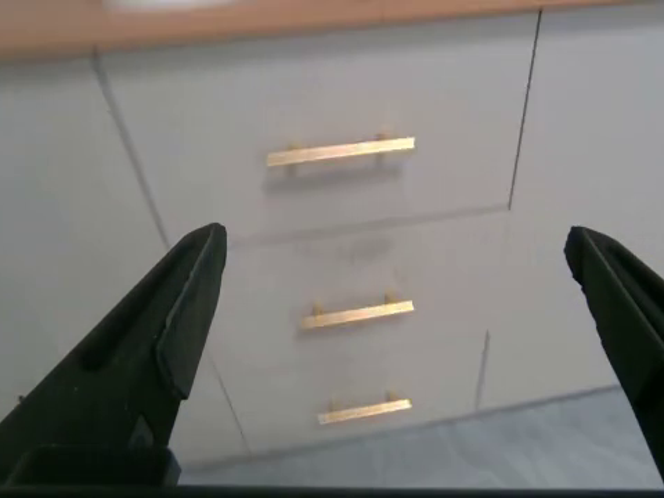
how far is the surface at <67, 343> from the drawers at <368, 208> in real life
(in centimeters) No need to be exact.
~42 centimeters
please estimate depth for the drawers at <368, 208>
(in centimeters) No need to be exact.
~55 centimeters
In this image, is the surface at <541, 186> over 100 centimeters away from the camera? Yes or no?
No
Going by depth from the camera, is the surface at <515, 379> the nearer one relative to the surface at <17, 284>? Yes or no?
No
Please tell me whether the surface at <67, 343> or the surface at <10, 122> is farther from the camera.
The surface at <67, 343>
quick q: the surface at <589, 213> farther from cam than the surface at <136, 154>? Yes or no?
Yes
